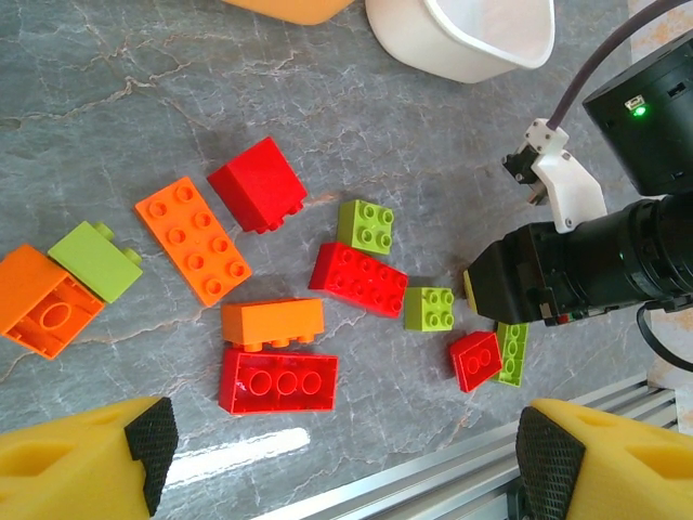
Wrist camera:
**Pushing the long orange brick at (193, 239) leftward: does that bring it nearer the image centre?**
no

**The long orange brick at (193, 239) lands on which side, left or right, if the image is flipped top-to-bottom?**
left

